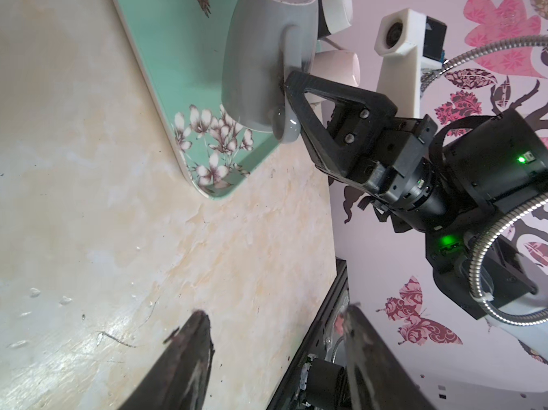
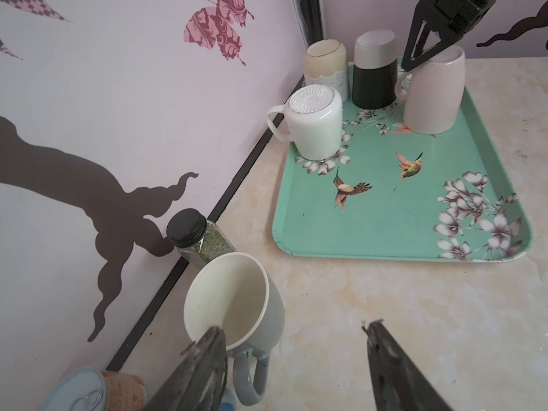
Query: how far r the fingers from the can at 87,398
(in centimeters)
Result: ~27.6 cm
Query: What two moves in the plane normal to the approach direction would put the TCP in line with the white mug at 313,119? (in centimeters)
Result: Right 3.6 cm, up 2.4 cm
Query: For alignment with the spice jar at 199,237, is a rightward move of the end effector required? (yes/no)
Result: No
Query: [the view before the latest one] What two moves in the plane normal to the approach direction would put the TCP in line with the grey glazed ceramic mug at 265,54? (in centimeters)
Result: Left 0.3 cm, up 7.0 cm
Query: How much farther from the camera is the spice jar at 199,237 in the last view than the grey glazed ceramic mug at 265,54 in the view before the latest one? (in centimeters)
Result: 7.3 cm
